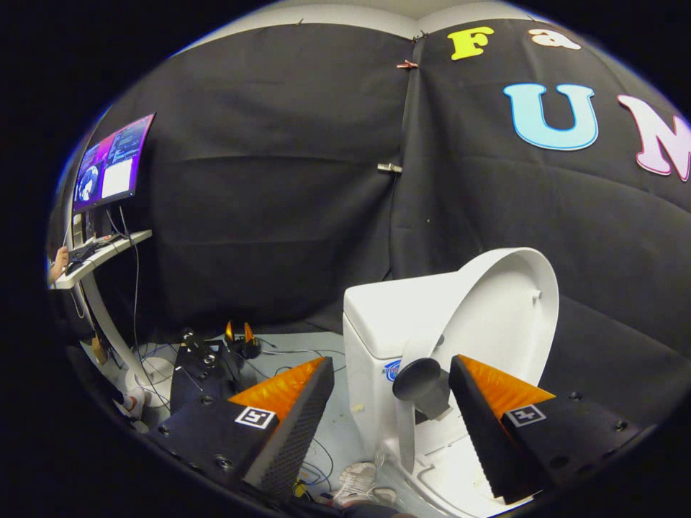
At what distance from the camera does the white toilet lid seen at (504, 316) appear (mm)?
258 millimetres.
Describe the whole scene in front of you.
A white toilet with its lid raised stands in front of black fabric hung as a backdrop, with colorful cutout letters on the right side. On the left, a screen is above a white desk where a person's hand is visible, and cables run across the floor. Two black and orange gripper fingers with square markers show at the bottom of the view.
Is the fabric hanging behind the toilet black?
Yes, it's black.
